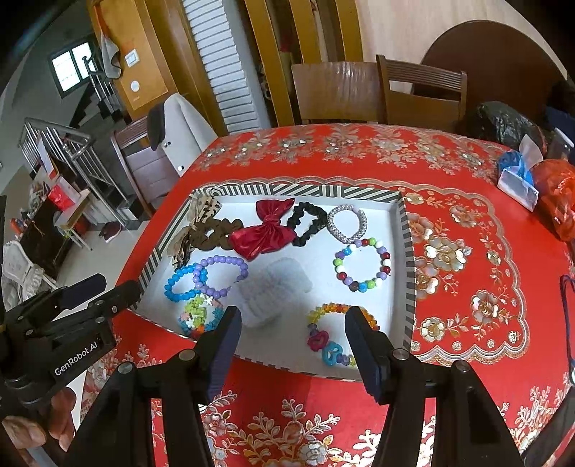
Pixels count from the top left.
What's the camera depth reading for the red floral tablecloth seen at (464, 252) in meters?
0.228
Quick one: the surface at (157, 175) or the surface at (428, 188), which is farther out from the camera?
surface at (157, 175)
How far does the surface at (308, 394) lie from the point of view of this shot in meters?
0.179
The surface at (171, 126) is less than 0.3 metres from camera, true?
no
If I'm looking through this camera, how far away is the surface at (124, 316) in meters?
0.266
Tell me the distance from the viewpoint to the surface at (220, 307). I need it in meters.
0.244
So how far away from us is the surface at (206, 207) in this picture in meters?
0.317
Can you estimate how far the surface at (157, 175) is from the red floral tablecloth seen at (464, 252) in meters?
1.060
